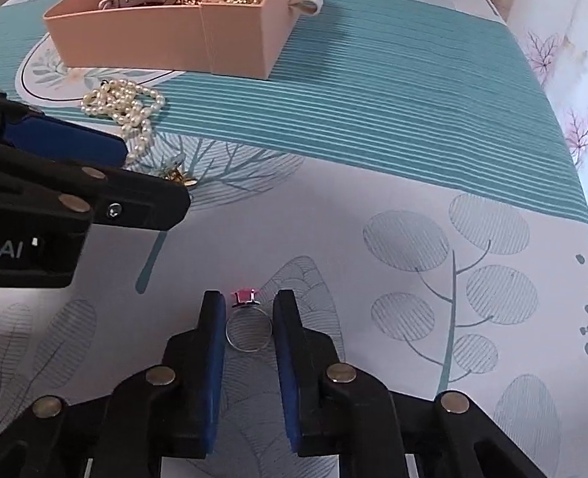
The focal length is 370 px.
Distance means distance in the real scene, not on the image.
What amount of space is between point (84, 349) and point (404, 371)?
4.72 inches

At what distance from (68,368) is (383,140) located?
0.587 ft

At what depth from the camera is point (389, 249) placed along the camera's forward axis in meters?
0.15

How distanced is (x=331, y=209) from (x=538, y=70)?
59.3 centimetres

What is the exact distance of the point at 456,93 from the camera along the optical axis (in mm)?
207

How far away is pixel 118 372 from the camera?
4.70 inches

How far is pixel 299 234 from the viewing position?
15.3cm

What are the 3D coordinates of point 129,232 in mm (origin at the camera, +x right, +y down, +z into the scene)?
(-71, -2, 151)

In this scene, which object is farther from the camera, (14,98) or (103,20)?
(14,98)

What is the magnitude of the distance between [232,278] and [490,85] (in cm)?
21.5

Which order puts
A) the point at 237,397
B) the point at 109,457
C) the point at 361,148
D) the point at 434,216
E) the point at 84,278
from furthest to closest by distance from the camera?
the point at 361,148 > the point at 434,216 > the point at 84,278 > the point at 237,397 > the point at 109,457

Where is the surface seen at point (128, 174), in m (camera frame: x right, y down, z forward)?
(-0.052, -0.020, 0.108)

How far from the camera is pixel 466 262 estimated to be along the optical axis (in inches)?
5.78

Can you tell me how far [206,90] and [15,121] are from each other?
4.68 inches

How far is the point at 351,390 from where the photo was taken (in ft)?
0.25

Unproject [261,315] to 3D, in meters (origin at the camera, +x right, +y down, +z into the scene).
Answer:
(-0.012, 0.028, 0.134)

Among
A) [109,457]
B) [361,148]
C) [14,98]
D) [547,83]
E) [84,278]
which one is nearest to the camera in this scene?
[109,457]

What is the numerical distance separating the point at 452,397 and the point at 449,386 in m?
0.06

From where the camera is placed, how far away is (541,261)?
14.7 centimetres

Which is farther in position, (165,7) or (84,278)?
(165,7)

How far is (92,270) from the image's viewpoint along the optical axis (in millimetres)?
140

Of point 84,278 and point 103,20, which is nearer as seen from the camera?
point 84,278

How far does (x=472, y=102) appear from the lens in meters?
0.20
